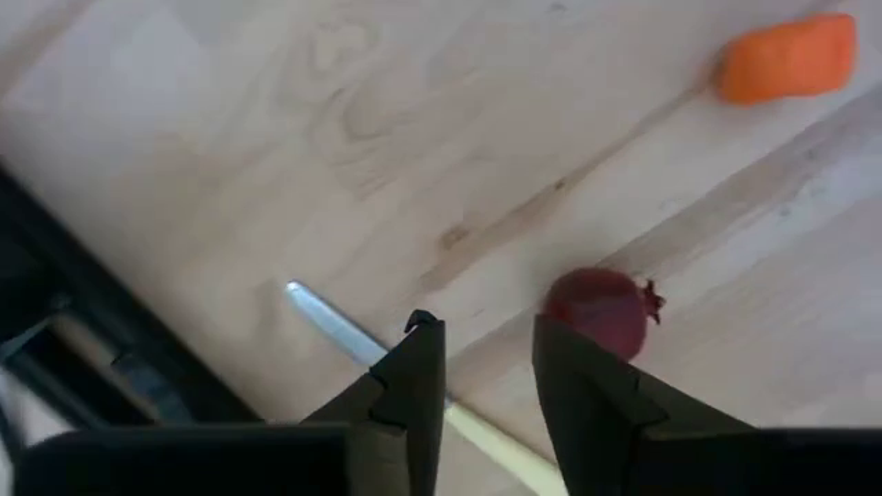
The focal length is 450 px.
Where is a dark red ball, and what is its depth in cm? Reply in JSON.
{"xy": [600, 310], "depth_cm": 19.9}
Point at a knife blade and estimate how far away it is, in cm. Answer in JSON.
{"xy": [332, 320], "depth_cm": 24.4}
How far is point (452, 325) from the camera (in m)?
0.244
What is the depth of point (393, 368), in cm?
7.6
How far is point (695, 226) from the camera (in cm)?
22.2
